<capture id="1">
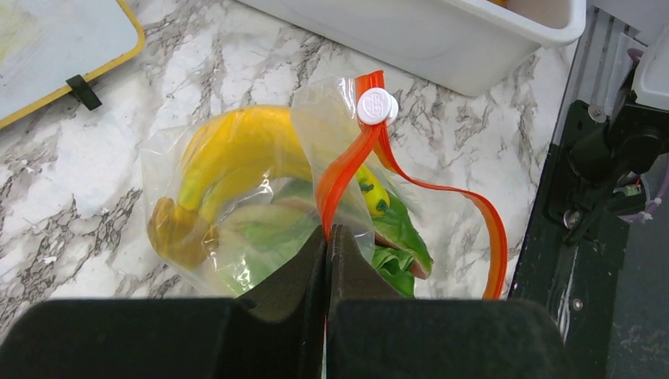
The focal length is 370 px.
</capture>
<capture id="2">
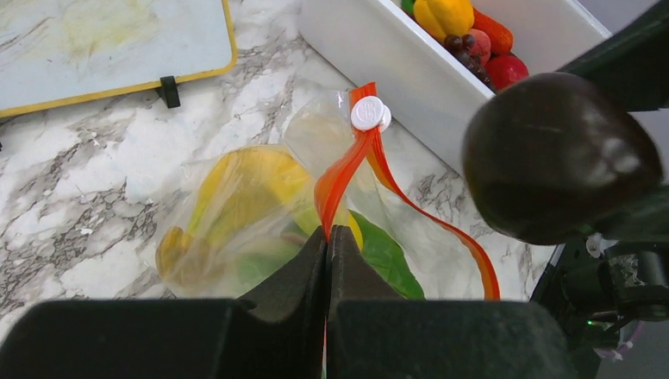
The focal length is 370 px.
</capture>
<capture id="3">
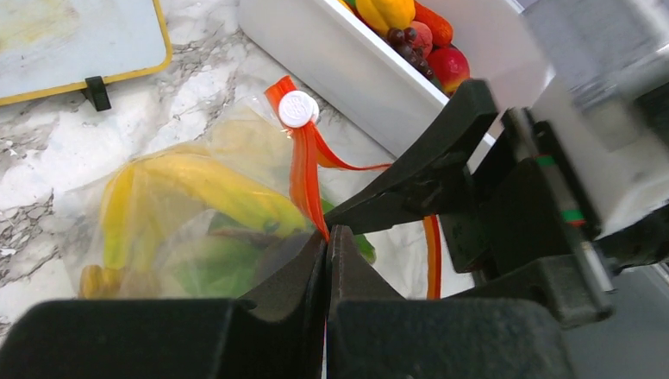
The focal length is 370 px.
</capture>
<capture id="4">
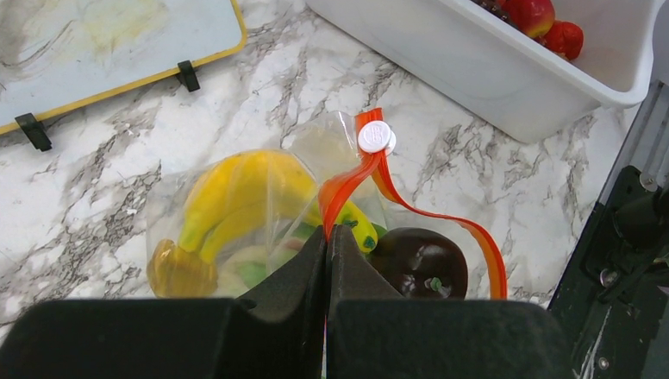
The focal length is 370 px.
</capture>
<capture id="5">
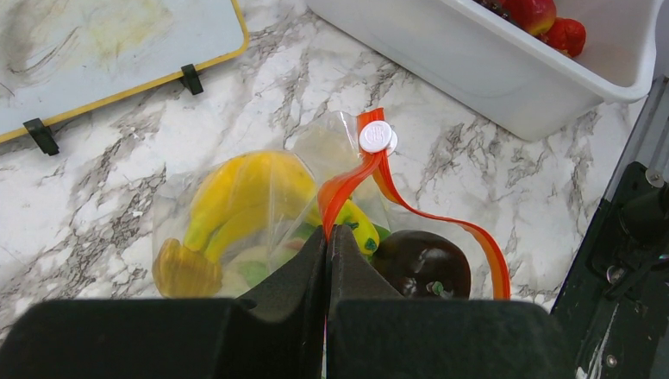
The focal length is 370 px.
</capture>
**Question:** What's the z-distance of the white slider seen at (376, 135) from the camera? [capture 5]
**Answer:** About 16.4 centimetres.

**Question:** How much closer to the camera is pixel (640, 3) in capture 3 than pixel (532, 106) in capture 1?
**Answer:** 40.8 centimetres.

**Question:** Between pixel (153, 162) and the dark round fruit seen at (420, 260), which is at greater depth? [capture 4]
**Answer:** Pixel (153, 162).

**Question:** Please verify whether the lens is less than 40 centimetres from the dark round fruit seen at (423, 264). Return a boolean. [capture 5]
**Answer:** True

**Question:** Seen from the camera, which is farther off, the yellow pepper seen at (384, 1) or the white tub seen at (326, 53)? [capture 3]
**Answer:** The yellow pepper.

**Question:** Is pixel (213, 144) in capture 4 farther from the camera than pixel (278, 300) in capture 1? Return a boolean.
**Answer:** True

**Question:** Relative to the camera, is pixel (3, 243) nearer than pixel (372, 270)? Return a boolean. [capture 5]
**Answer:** False

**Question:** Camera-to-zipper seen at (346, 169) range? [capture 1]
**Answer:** About 14.5 centimetres.

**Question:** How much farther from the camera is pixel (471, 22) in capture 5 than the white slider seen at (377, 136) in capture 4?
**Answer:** 20.9 centimetres.

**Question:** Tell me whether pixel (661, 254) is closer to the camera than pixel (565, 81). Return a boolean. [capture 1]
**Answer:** True

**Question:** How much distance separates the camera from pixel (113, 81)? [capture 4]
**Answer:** About 37.3 centimetres.

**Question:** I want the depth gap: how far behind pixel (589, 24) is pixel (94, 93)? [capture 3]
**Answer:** About 25.1 centimetres.

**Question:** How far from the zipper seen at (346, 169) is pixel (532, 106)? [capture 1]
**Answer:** About 45.2 centimetres.

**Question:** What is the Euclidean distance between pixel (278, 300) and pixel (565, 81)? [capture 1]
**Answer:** About 59.6 centimetres.

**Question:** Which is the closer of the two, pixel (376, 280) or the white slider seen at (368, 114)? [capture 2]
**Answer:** Pixel (376, 280).

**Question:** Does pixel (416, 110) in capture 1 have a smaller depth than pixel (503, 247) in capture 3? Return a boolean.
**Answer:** False

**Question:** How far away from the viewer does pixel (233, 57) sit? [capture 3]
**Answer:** About 46.6 centimetres.

